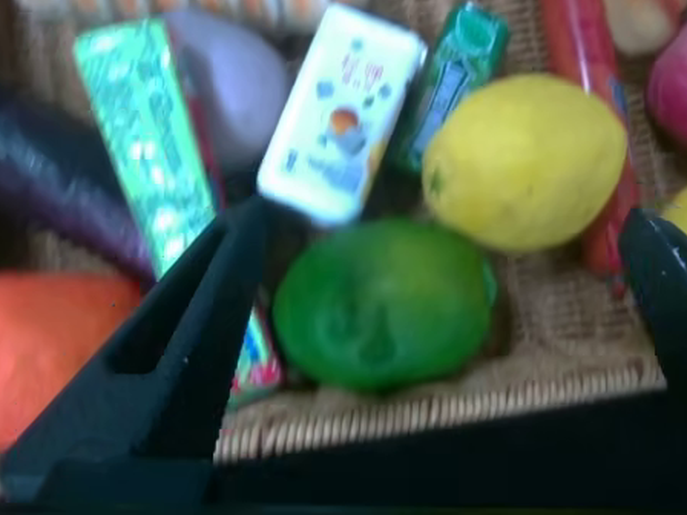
Any idea how wide the smooth lemon near (525, 158) is (centimetres)? Tell me briefly. Answer: Somewhere near 6.6 cm.
what depth is the smooth lemon near (525, 158) at
[centimetres] Tell me briefly. Answer: 16.8 cm from the camera.
